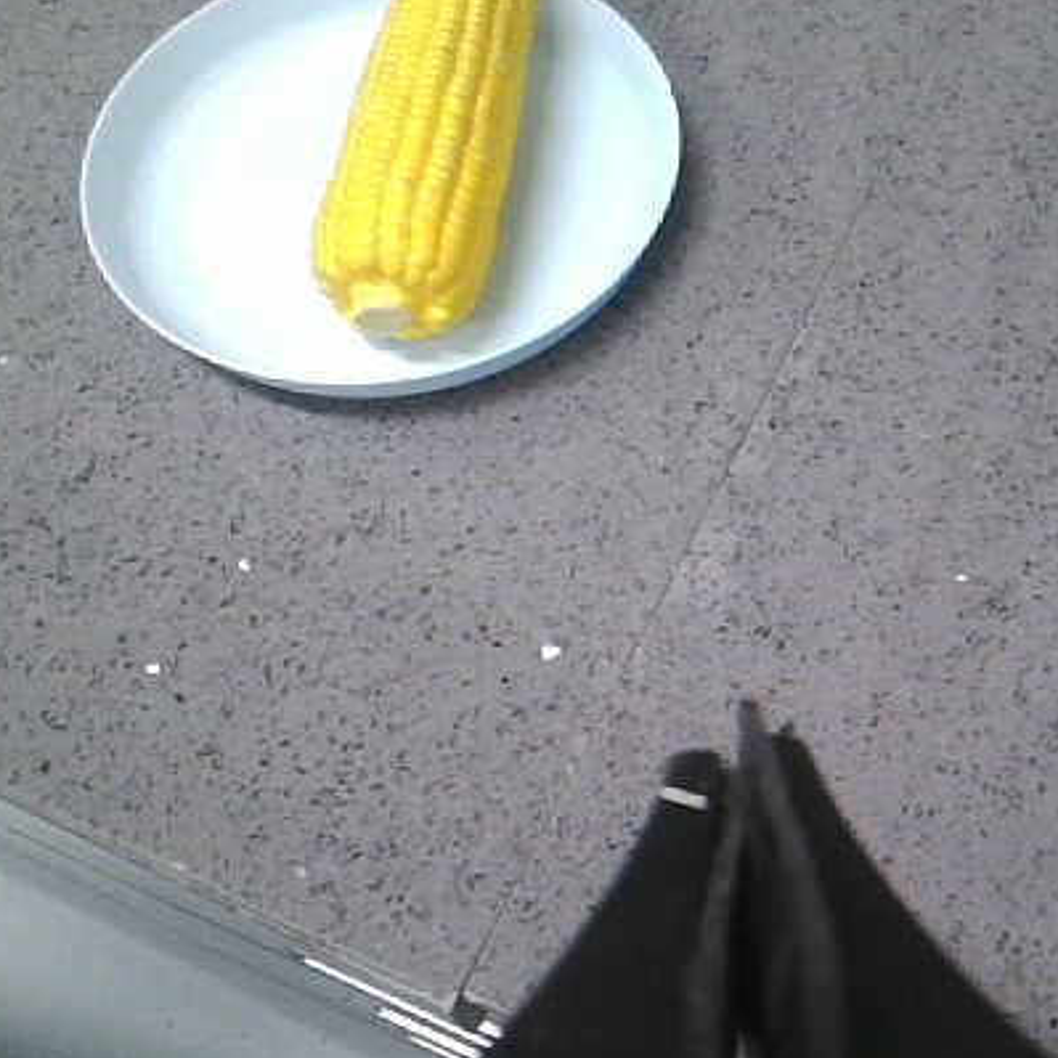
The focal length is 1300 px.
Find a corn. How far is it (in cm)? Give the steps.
Location: (407, 221)
Edge pixels: (362, 84), (517, 129)
Size in pixels = √((517 - 362)² + (129 - 84)²) = 161 px
Real size ≈ 4.6 cm
Depth = focal length × real size / size in pixels = 1300 × 4.6 / 161 = 37.1 cm
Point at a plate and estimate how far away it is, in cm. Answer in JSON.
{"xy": [213, 141], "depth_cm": 43.4}
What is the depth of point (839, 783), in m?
0.329
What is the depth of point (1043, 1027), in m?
0.301
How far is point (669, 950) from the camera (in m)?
0.081
